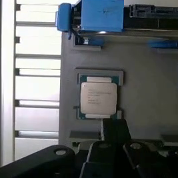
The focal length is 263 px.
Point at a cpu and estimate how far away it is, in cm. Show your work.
Pixel: (99, 96)
Opposite edges: (80, 99), (116, 99)
Size in pixels = 116 - 80 = 36 px
Actual size: about 4.3 cm
Distance = focal length * actual size / size in pixels = 263 * 4.3 / 36 = 31.4 cm
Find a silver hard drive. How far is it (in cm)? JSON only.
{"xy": [159, 18], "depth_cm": 16.7}
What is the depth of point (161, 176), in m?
0.083
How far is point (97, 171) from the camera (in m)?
0.086
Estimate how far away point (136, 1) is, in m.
0.321
